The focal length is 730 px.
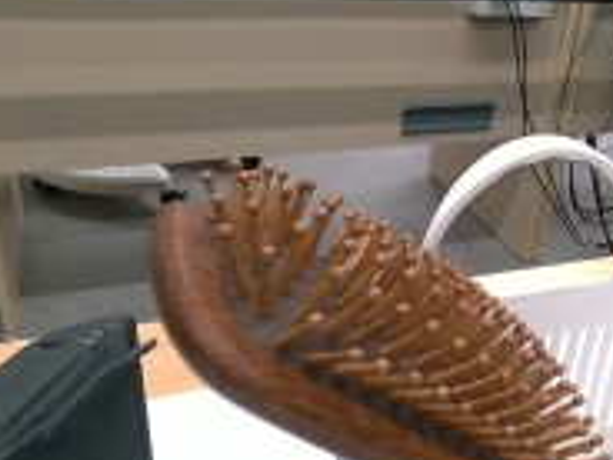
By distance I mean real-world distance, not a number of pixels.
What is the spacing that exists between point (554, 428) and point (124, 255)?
164.6 cm

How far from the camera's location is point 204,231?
0.523ft

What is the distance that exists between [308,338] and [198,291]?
2.3 centimetres

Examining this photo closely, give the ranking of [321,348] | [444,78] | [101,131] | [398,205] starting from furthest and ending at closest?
[398,205] → [444,78] → [101,131] → [321,348]

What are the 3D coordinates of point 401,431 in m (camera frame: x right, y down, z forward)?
(0.020, 0.042, 0.146)

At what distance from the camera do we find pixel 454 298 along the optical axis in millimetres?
163

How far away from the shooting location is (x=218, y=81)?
137.4cm

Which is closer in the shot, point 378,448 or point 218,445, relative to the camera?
point 378,448

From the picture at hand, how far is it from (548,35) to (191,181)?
1067mm

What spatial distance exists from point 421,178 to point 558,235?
22.14 inches

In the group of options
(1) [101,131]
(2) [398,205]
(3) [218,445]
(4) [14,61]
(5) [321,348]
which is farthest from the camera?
(2) [398,205]

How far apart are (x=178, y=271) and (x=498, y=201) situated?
174.5cm

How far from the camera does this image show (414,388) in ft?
0.475

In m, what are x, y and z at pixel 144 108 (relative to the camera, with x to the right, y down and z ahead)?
(-0.280, -0.213, 1.367)

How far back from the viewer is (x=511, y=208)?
69.64 inches

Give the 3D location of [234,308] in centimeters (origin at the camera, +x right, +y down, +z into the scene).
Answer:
(-1.3, 1.5, 14.2)

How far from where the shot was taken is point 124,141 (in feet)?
4.555

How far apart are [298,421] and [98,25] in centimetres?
124.3

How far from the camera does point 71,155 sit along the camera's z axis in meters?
1.374

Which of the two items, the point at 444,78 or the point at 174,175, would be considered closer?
the point at 444,78

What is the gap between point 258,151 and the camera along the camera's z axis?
1469mm

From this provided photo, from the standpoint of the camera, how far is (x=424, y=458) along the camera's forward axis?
147 millimetres
